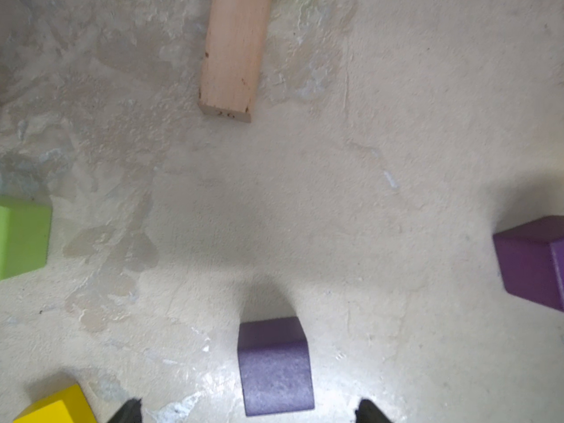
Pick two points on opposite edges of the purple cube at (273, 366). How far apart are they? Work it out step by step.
Real span ≈ 3.0 cm
Opposite edges: (240, 370), (309, 362)
Span in pixels = √((309 - 240)² + (370 - 362)²) = 69 px
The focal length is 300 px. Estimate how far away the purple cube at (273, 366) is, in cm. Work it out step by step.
Depth = focal length · real span / span in pixels = 300 · 3.0 / 69 = 13.0 cm
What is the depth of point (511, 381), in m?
0.155
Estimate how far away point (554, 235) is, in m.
0.121
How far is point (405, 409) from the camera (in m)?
0.158
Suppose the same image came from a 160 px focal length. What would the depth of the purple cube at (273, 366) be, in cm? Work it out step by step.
Depth = focal length · real span / span in pixels = 160 · 3.0 / 69 = 7.0 cm
